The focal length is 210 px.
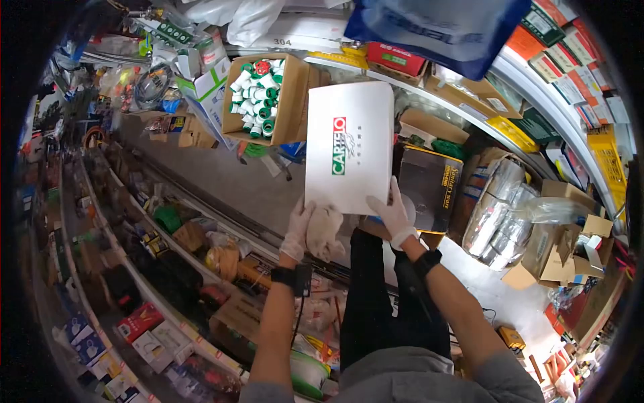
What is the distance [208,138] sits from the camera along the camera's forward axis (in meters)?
1.045

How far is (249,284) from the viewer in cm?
105.8

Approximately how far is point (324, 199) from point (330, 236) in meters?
0.102

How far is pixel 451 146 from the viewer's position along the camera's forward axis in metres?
0.653

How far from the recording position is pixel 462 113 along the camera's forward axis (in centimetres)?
49.7

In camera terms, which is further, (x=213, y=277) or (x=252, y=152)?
(x=252, y=152)

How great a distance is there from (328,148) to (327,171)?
0.058 meters

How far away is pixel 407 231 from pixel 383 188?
10.7cm

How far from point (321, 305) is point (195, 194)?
1.172 m

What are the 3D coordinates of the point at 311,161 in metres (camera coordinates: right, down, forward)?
(-0.038, -0.116, 0.501)

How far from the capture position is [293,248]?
444 mm

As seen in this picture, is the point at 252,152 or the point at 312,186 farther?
the point at 252,152

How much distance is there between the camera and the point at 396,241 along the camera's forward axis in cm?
41.7

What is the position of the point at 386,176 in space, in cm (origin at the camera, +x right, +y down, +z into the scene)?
(12.8, -6.9, 43.6)

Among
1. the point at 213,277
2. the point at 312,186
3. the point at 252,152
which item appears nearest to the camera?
the point at 312,186

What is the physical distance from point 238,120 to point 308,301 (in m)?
0.943

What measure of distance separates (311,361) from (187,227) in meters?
1.032

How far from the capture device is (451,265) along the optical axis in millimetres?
1141

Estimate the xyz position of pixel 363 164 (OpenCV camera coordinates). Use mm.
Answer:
(82, -100, 461)

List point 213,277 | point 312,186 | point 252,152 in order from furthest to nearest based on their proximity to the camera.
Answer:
point 252,152 > point 213,277 > point 312,186

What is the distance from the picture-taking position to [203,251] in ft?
3.306

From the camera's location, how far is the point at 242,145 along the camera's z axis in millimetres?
1079
